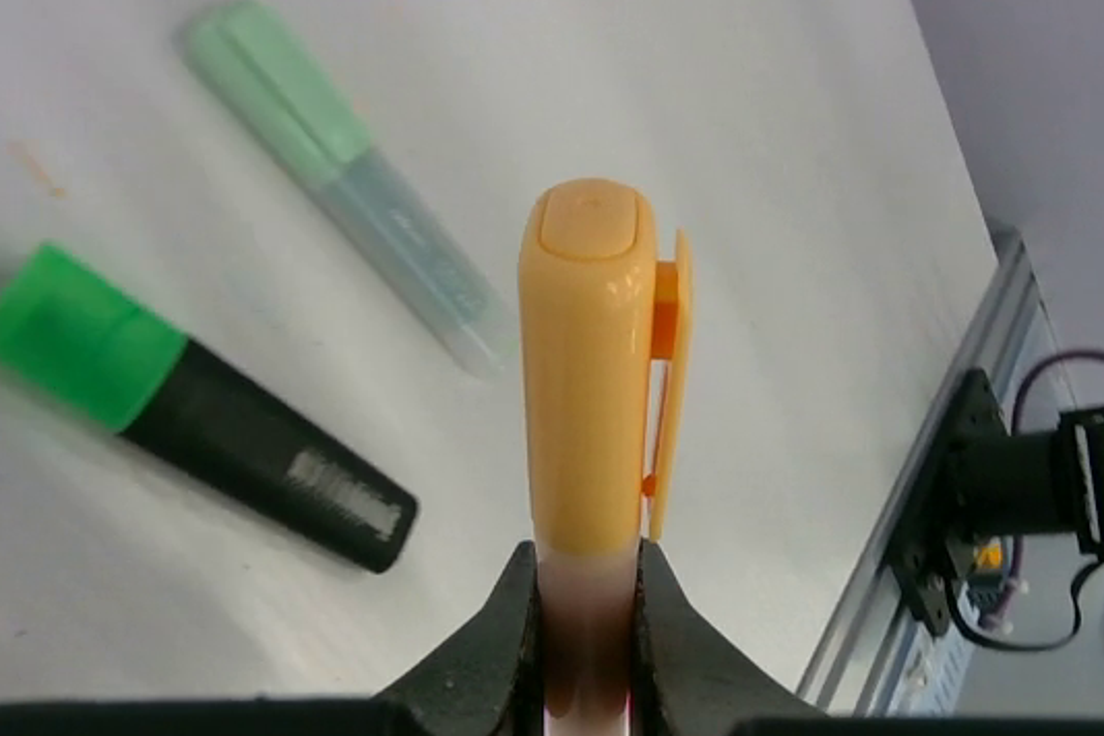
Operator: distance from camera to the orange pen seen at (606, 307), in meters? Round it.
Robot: Close to 0.08 m.
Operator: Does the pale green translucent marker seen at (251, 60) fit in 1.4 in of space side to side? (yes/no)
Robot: yes
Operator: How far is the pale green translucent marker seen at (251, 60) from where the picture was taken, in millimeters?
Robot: 196 mm.
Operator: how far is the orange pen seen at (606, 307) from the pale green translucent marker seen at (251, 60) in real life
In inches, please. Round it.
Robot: Roughly 7 in.
